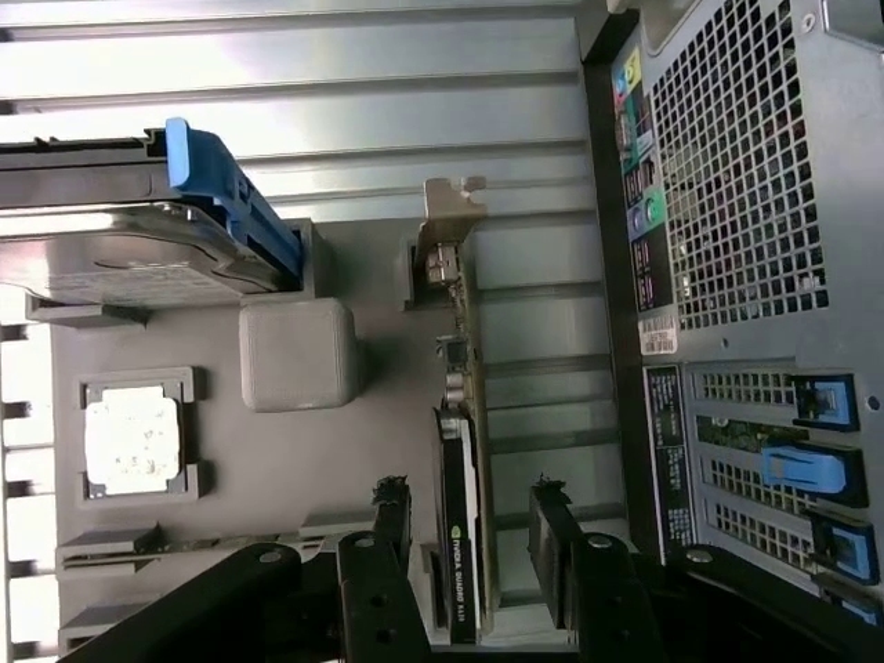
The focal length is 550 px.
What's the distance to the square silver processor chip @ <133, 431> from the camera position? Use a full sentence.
The square silver processor chip @ <133, 431> sits 0.255 meters from the camera.

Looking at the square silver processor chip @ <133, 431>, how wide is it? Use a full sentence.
For the square silver processor chip @ <133, 431>, the width is 0.045 meters.

